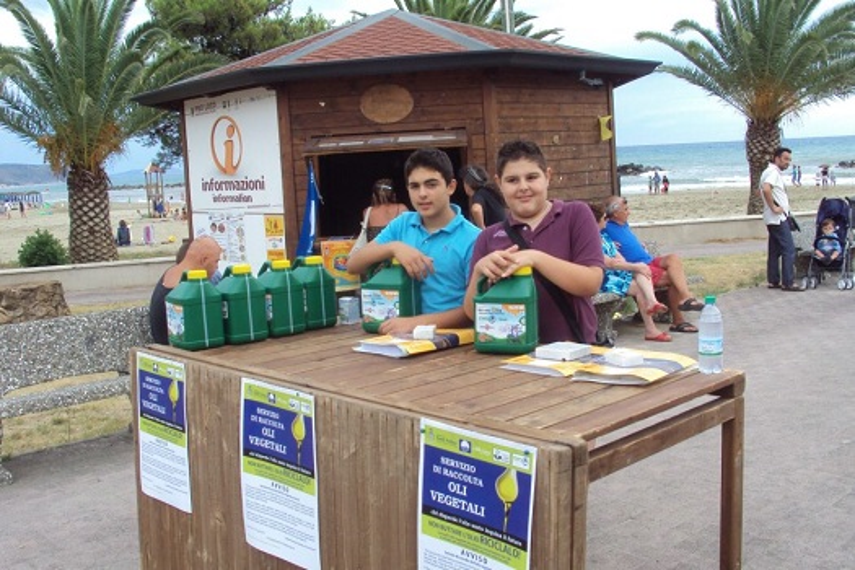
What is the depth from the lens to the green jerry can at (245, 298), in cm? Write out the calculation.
Opposite edges: (237, 263), (250, 342)
Real size across the view: about 33.1 cm
Apparent size = sqrt((250 - 237)^2 + (342 - 263)^2) = 80 px
Focal length: about 890 px
Depth = focal length * real size / apparent size = 890 * 33.1 / 80 = 368.2 cm
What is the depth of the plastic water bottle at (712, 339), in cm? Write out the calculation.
Opposite edges: (710, 295), (710, 373)
Real size across the view: about 26.6 cm
Apparent size = 373 - 295 = 78 px
Depth = focal length * real size / apparent size = 890 * 26.6 / 78 = 303.5 cm
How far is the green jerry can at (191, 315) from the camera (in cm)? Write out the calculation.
Opposite edges: (195, 270), (195, 350)
Real size across the view: about 32.3 cm
Apparent size = 350 - 270 = 80 px
Depth = focal length * real size / apparent size = 890 * 32.3 / 80 = 359.3 cm
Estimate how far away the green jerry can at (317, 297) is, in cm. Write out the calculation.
Opposite edges: (309, 256), (326, 327)
Real size across the view: about 33.1 cm
Apparent size = sqrt((326 - 309)^2 + (327 - 256)^2) = 73 px
Depth = focal length * real size / apparent size = 890 * 33.1 / 73 = 403.5 cm
